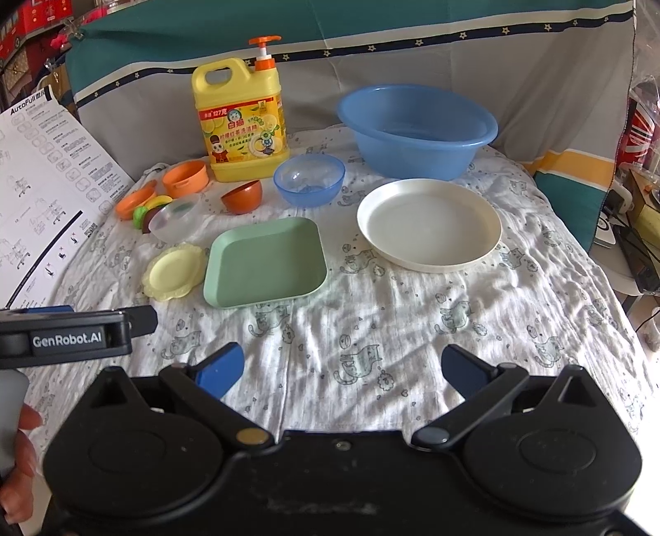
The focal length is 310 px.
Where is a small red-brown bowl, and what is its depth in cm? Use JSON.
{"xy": [242, 196], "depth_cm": 41.2}
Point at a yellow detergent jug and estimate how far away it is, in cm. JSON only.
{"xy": [241, 119], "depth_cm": 44.4}
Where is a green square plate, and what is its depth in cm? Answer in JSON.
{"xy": [266, 261], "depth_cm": 36.8}
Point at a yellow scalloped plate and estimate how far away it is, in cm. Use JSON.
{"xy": [174, 270], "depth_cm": 36.4}
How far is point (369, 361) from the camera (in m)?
0.27
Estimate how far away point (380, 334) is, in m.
0.29
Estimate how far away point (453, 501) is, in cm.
3.8
